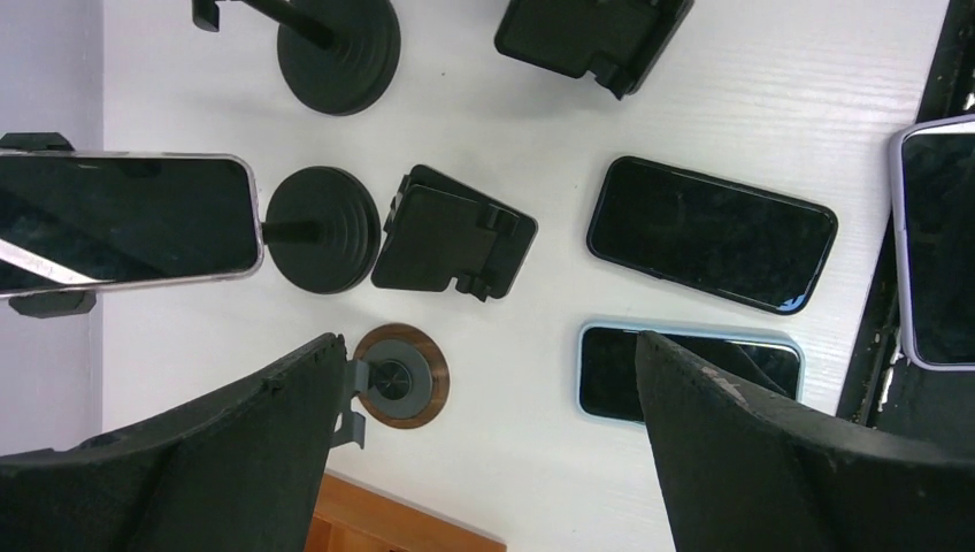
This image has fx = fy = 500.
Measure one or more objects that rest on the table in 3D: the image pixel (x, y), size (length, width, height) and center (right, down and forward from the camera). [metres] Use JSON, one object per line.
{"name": "black phone stand", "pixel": [439, 229], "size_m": [0.109, 0.071, 0.112], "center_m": [-0.035, -0.030, 0.349]}

